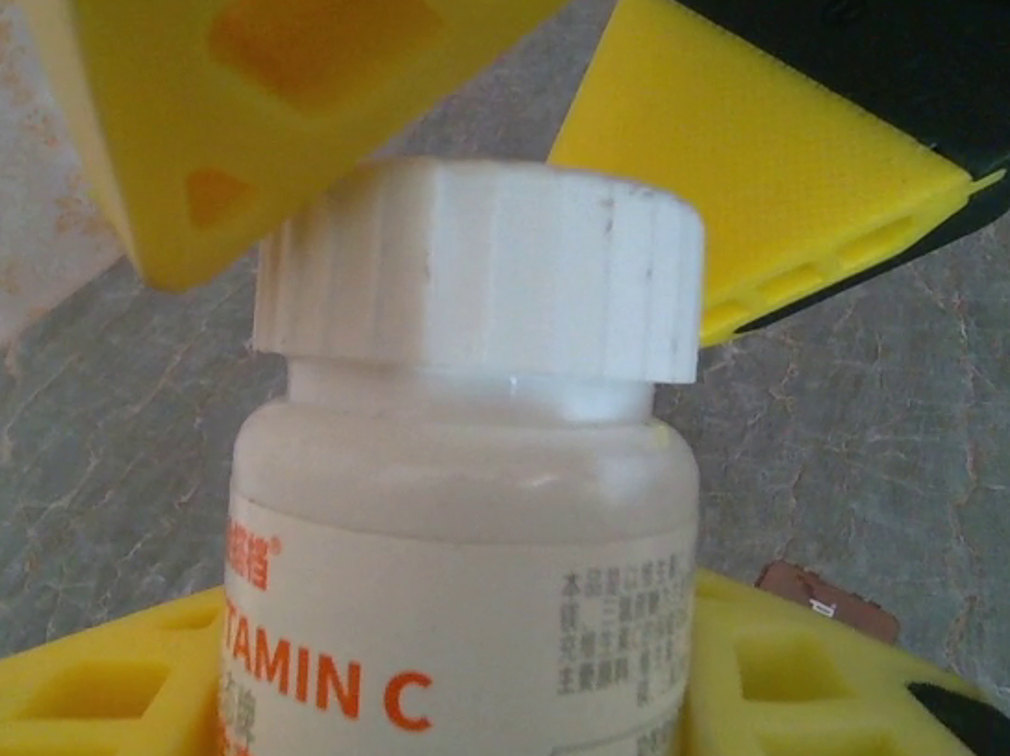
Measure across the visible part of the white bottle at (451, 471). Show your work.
Real span ≈ 4.0 cm
Opposite edges: (233, 463), (696, 481)
Span in pixels = √((696 − 233)² + (481 − 463)²) = 463 px
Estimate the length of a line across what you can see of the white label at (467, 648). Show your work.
Real span ≈ 3.9 cm
Opposite edges: (224, 636), (685, 659)
Span in pixels = √((685 − 224)² + (659 − 636)²) = 462 px
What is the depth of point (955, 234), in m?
0.099
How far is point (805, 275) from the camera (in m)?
0.100
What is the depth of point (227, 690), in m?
0.063
